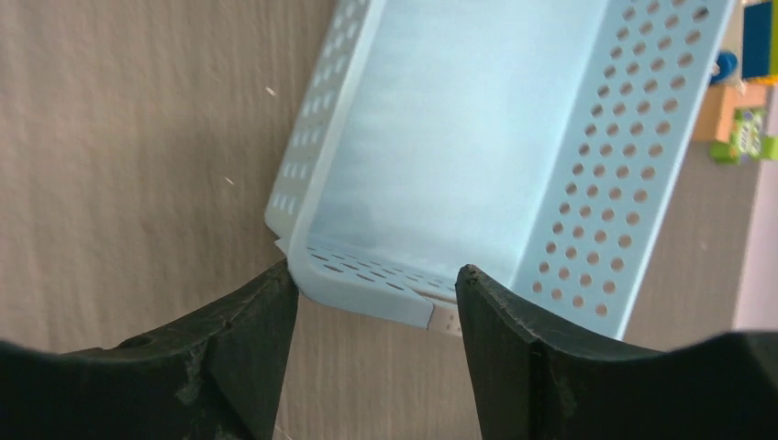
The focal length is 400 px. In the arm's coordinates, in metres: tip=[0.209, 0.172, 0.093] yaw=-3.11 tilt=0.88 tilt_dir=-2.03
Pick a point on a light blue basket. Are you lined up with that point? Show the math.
Light blue basket: at (498, 112)
Going straight down, the gripper lands at: (339, 256)
Gap right in the picture ≈ 0.135 m
Gap up in the picture ≈ 0.078 m
Picture right, in the arm's axes = (cos(yaw), sin(yaw)) = (cos(-3.11), sin(-3.11)) = (-1.000, -0.032)
Picture up, in the arm's axes = (-sin(yaw), cos(yaw)) = (0.032, -1.000)
Move = gap right × picture right + gap up × picture up = 0.135 × (-1.000, -0.032) + 0.078 × (0.032, -1.000) = (-0.133, -0.082) m
Goal = tip + move = (0.209, 0.172) + (-0.133, -0.082) = (0.076, 0.090) m
Distance to move = √((-0.133)² + (-0.082)²) = 0.156 m
Lined up (within 0.02 m)? 0.156 ≥ 0.02, so no
